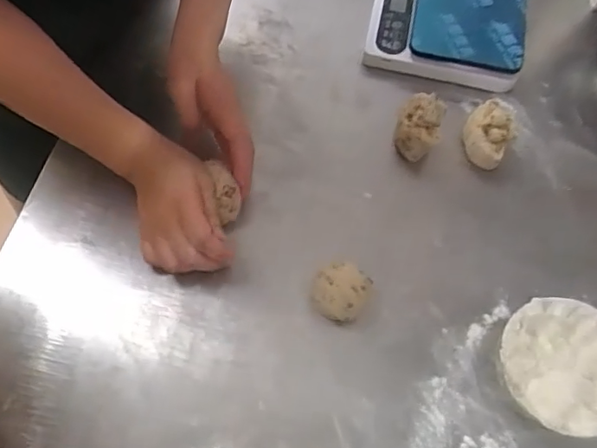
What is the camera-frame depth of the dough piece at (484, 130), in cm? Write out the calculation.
Edges: (490, 98), (490, 170)
Physical span across the view ≈ 7.6 cm
Apparent span = 170 - 98 = 72 px
Focal length ≈ 530 px
Depth = focal length · physical span / apparent span = 530 · 7.6 / 72 = 55.9 cm
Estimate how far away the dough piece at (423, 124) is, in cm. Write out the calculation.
Edges: (429, 93), (408, 163)
Physical span across the view ≈ 7.7 cm
Apparent span = √((429 - 408)² + (163 - 93)²) = 73 px
Depth = focal length · physical span / apparent span = 530 · 7.7 / 73 = 55.9 cm
